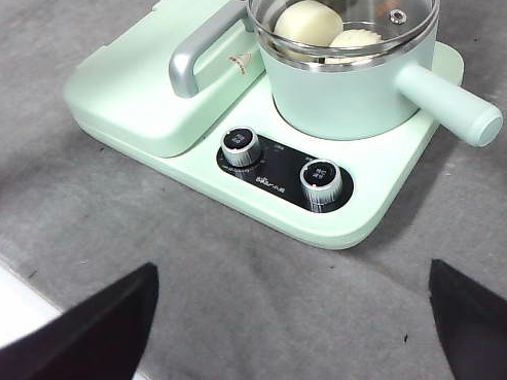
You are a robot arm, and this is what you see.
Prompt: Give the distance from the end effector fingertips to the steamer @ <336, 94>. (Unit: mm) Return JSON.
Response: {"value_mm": 263}

